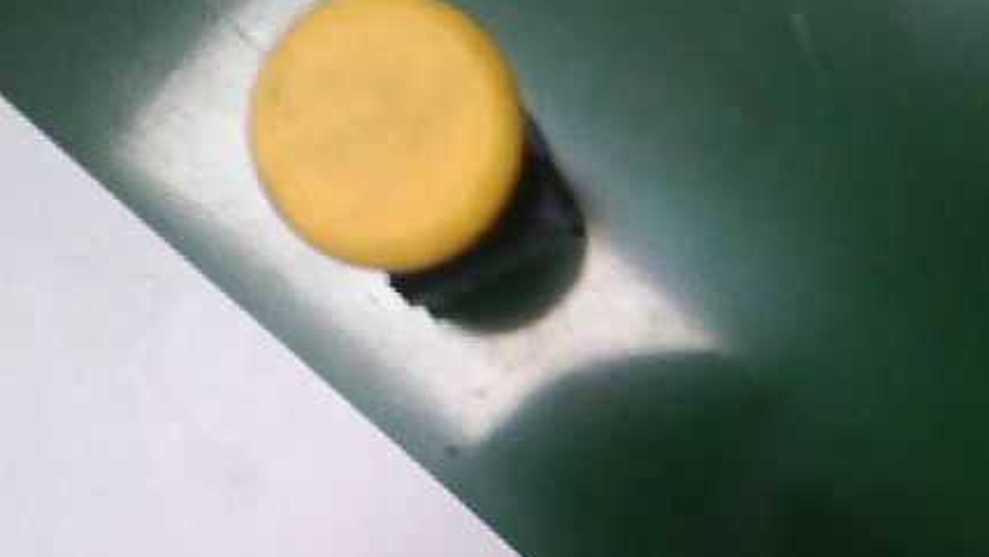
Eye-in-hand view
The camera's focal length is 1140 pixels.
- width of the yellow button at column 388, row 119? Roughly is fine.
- 4 cm
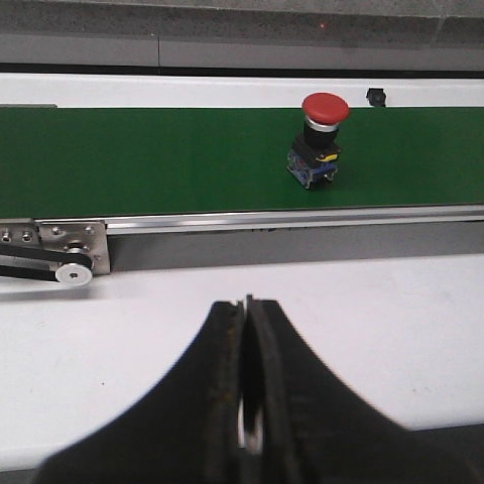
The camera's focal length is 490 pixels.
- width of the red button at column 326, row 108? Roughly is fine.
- 4 cm
